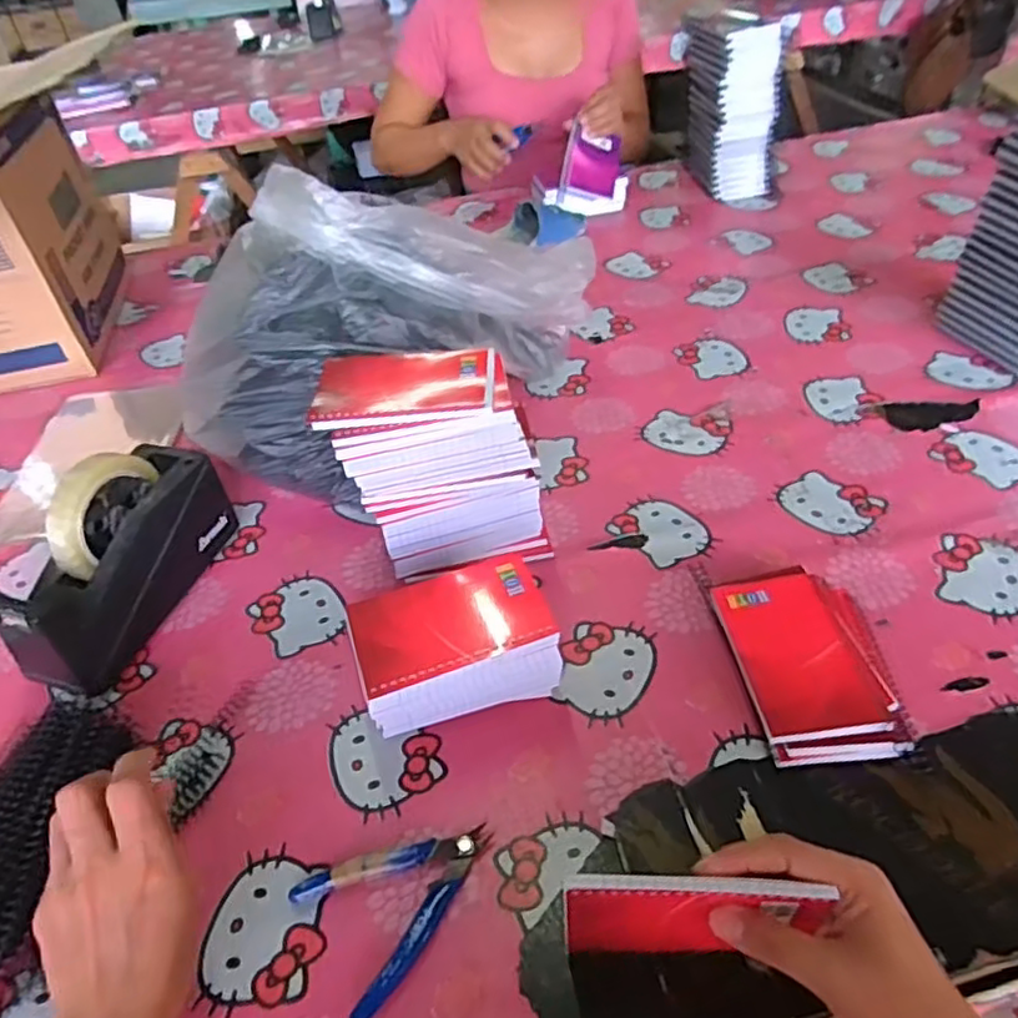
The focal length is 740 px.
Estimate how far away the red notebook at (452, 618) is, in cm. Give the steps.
Edges: (356, 656), (541, 590)
Actual size ≈ 13.5 cm
Size in the image = sqrt((541 - 356)^2 + (656 - 590)^2) = 196 px
Depth = focal length * actual size / size in the image = 740 * 13.5 / 196 = 51.0 cm
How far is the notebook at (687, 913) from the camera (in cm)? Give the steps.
Edges: (564, 913), (832, 913)
Actual size ≈ 14.1 cm
Size in the image = 832 - 564 = 268 px
Depth = focal length * actual size / size in the image = 740 * 14.1 / 268 = 38.9 cm
